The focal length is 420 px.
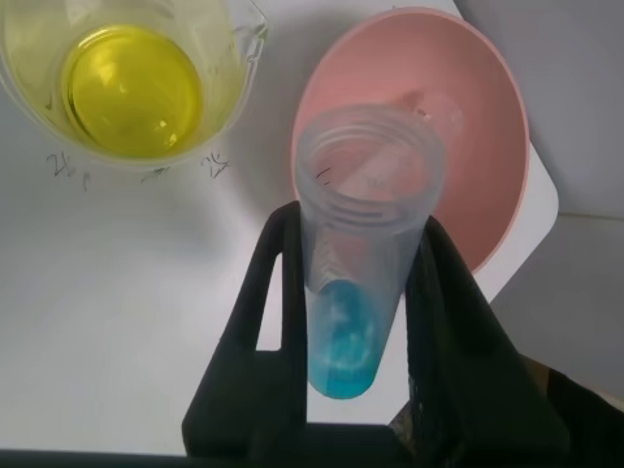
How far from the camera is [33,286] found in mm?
228

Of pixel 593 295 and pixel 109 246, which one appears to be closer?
pixel 109 246

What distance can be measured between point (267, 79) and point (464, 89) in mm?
121

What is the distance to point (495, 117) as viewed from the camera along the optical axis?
0.257 metres

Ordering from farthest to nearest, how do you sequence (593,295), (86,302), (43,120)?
(593,295), (86,302), (43,120)

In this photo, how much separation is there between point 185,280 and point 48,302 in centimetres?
7.3

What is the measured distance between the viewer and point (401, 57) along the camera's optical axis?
243 mm

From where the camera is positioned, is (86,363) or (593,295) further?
(593,295)

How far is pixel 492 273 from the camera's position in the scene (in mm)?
355

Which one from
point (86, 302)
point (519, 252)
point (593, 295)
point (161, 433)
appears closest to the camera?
point (86, 302)

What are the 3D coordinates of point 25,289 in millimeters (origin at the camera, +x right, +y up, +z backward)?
(-154, -30, -226)

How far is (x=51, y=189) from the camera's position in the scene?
0.738ft

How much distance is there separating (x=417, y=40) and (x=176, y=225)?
0.569 feet

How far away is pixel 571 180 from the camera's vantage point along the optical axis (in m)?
0.349

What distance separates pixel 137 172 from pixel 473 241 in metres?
0.205

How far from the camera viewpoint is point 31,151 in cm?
22.0

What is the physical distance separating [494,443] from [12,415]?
0.869 ft

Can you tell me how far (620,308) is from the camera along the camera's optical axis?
426mm

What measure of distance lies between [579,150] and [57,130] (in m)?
0.352

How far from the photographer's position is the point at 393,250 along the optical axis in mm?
105

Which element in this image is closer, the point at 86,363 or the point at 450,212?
the point at 86,363

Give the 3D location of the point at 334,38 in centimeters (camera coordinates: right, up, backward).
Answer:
(1.5, 12.6, -27.2)

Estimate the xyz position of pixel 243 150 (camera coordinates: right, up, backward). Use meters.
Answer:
(-0.042, 0.051, -0.260)
